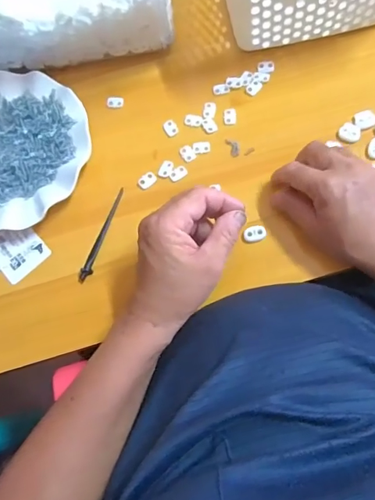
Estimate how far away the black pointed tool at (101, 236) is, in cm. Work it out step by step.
Opposite edges: (123, 191), (79, 281)
Real size across the view ~ 10.3 cm
Size in pixels = sqrt((123 - 79)**2 + (281 - 191)**2) = 100 px
Focal length ~ 430 px
Distance from the camera = focal length * real size / size in pixels = 430 * 10.3 / 100 = 44.3 cm
